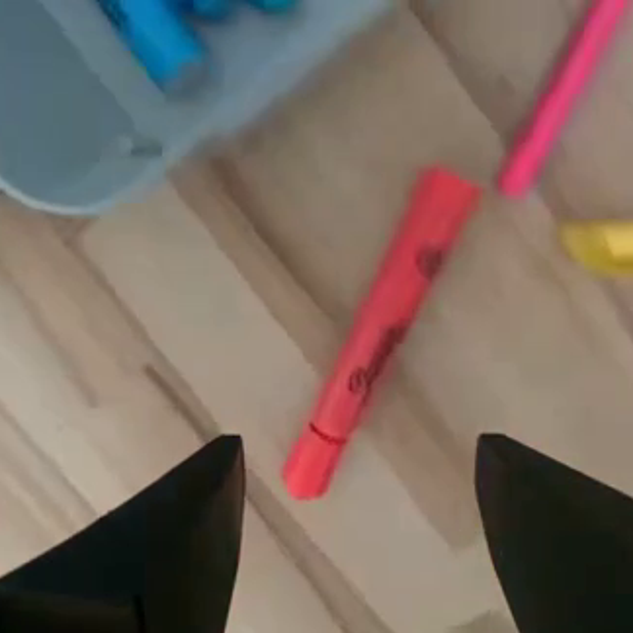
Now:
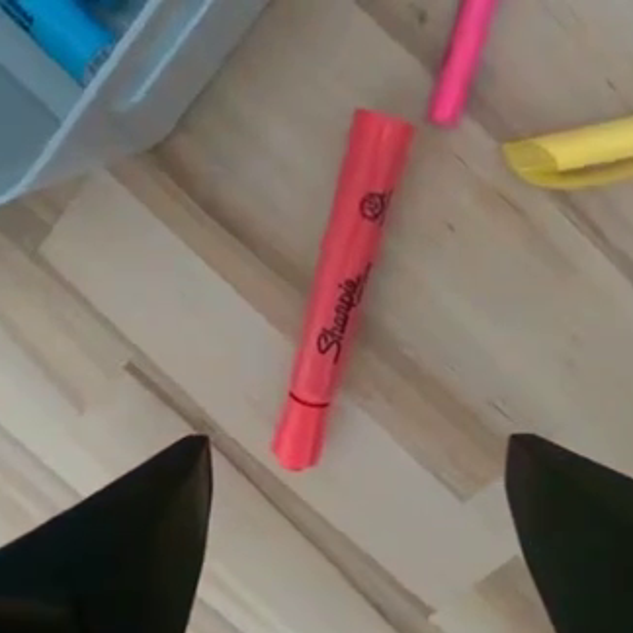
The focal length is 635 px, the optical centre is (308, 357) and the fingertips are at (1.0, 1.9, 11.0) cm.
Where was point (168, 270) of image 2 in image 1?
[207, 281]
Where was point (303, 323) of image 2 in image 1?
[336, 357]
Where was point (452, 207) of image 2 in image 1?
[499, 271]
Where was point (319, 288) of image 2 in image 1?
[360, 328]
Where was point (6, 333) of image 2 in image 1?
[24, 310]
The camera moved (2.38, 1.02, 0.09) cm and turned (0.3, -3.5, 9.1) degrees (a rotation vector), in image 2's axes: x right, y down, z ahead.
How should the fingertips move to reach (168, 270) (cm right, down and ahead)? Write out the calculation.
Match in image 1: (207, 281)
Lens distortion: small
Corrected for the turn = (207, 281) rotated by (-0.3, 3.5, -9.1) degrees = (236, 299)
Shift in x = 236 - 168 = 68 px
Pixels from centre = 236 - 308 = -72 px
Depth = (focal length × move right - pixels from centre × move ahead) / shift = (635 × 2.38 - (-72) × 0.09) / 68 = (1511.3 - (-6.48)) / 68 = 1517.78 / 68 = 22.3 cm
Right of the camera = (x - centre x) × depth / focal length = (168 - 308) × 22.3 / 635 = -4.9 cm
Down from the camera = (y - centre y) × depth / focal length = (270 - 357) × 22.3 / 635 = -3.1 cm
Offset = (right, down, depth) - fingertips = (-4.9, -3.1, 22.3) - (1.0, 1.9, 11.0) = (-5.9, -5.0, 11.3) cm
If I closed now, would that point be between the fingertips? no
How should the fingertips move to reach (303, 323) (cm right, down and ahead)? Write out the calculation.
Match in image 1: (336, 357)
Lens distortion: small
Corrected for the turn = (336, 357) rotated by (-0.3, 3.5, -9.1) degrees = (375, 353)
Shift in x = 375 - 303 = 72 px
Pixels from centre = 375 - 308 = 67 px
Depth = (focal length × move right - pixels from centre × move ahead) / shift = (635 × 2.38 - 67 × 0.09) / 72 = (1511.3 - 6.03) / 72 = 1505.27 / 72 = 20.9 cm
Right of the camera = (x - centre x) × depth / focal length = (303 - 308) × 20.9 / 635 = -0.2 cm
Down from the camera = (y - centre y) × depth / focal length = (323 - 357) × 20.9 / 635 = -1.1 cm
Offset = (right, down, depth) - fingertips = (-0.2, -1.1, 20.9) - (1.0, 1.9, 11.0) = (-1.2, -3.0, 9.9) cm
If I closed now, would that point be between the fingertips? no
